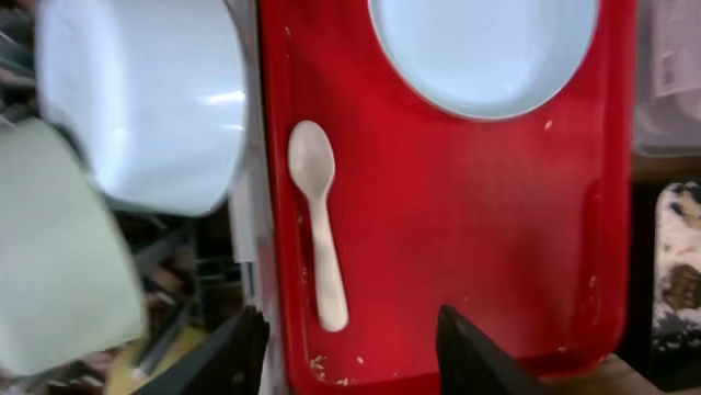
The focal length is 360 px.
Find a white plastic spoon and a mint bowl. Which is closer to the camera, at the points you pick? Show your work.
White plastic spoon: at (321, 237), depth ≈ 26.0 cm
Mint bowl: at (60, 252), depth ≈ 13.8 cm
Depths: 13.8 < 26.0
Answer: mint bowl
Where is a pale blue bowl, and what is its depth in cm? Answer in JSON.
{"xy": [149, 99], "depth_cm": 13.0}
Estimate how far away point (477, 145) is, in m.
0.28
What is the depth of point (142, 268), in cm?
23.9
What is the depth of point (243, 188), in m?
0.17
